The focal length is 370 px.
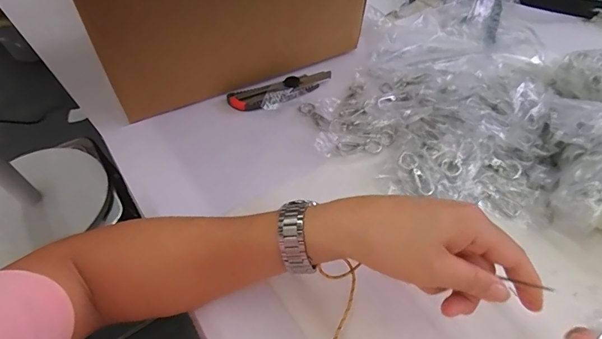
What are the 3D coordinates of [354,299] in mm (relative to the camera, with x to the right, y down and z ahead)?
(49, 118, 338)

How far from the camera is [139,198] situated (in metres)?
0.447

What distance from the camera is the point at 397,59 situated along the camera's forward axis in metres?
0.570

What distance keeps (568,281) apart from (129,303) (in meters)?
0.415

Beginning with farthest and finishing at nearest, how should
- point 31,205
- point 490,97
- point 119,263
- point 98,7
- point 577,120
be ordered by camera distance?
point 31,205
point 490,97
point 577,120
point 98,7
point 119,263

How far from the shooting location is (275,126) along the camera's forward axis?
50.0cm

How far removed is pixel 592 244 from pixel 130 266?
0.460m

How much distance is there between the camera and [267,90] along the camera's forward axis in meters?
0.523

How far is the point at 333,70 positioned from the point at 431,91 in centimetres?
15.0

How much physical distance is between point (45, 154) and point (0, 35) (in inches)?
38.97

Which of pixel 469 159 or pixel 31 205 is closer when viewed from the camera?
pixel 469 159

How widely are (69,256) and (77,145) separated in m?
0.680

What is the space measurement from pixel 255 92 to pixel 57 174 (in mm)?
528

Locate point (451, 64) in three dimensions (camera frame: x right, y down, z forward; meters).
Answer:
(0.211, -0.147, 0.522)

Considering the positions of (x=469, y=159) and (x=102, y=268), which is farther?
(x=469, y=159)

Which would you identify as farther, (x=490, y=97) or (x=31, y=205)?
(x=31, y=205)

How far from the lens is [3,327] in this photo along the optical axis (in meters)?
0.237

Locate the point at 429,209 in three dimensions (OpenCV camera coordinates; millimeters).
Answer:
(91, 28, 265)

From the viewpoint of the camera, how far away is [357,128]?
0.489 meters

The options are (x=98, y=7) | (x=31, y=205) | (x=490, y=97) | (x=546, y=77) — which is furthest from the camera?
(x=31, y=205)

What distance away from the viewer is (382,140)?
485 mm

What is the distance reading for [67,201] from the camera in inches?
30.03

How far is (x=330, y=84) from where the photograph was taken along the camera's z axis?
55.4cm
